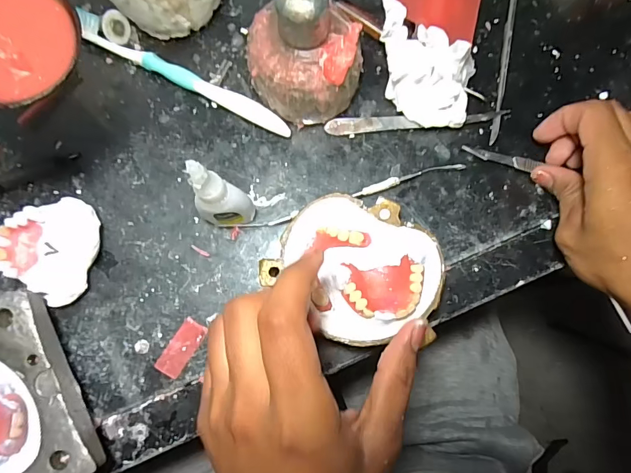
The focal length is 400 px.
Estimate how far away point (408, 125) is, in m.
0.298
